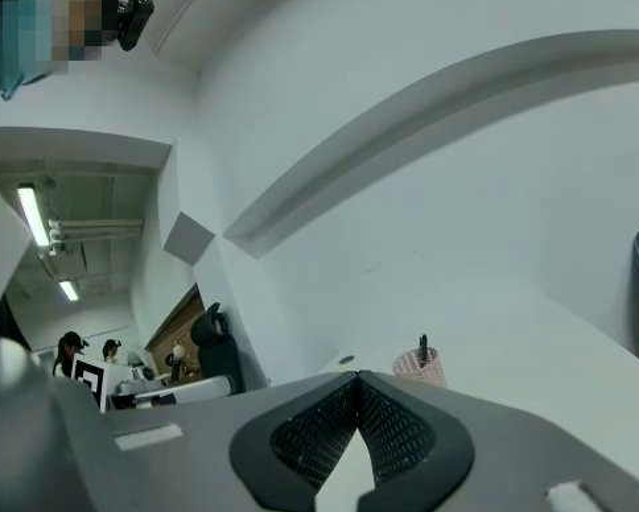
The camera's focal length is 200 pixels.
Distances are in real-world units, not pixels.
- So how far is the spot at <380, 107> from the spot at <301, 226>?
- Roughly 0.551 meters.
- the depth at the spot at <380, 107>?
- Roughly 0.516 meters.
- What's the as-the-crow-flies distance from the spot at <413, 335> to the spot at <239, 252>?
- Roughly 0.907 meters.
